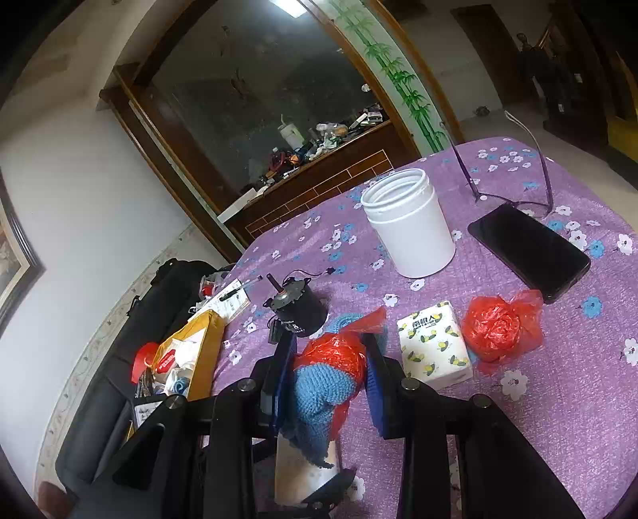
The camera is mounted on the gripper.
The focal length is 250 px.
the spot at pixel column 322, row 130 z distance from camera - 1.10 m
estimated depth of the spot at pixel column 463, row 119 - 3.06 m
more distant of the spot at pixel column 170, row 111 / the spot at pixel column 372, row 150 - the spot at pixel column 170, row 111
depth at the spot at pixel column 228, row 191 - 1.56 m
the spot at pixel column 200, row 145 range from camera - 1.36 m
